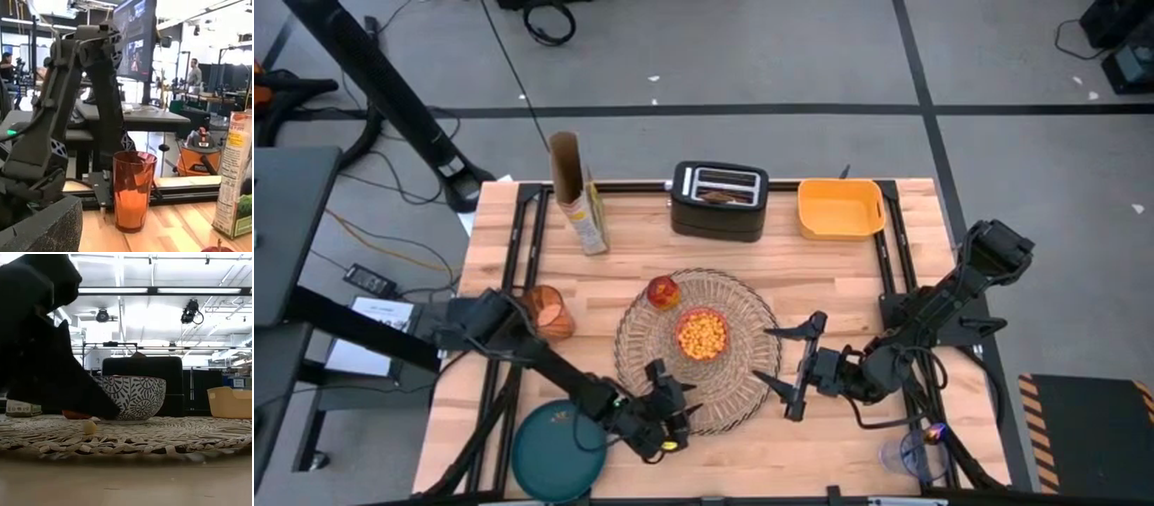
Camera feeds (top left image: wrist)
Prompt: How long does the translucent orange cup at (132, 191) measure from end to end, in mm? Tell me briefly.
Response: Measured end to end, the translucent orange cup at (132, 191) is approximately 167 millimetres.

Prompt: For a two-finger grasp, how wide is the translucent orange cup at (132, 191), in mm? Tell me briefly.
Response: The physical width of the translucent orange cup at (132, 191) comes out to 75 millimetres.

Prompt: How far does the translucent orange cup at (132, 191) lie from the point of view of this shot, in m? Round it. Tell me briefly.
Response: The z-distance from the camera to the translucent orange cup at (132, 191) is 0.55 metres.

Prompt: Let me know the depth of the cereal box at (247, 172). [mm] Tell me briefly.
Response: The z-distance from the camera to the cereal box at (247, 172) is 549 millimetres.

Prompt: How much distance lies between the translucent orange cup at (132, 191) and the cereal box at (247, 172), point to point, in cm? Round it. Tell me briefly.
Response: Straight-line distance, the translucent orange cup at (132, 191) to the cereal box at (247, 172): 23 centimetres.

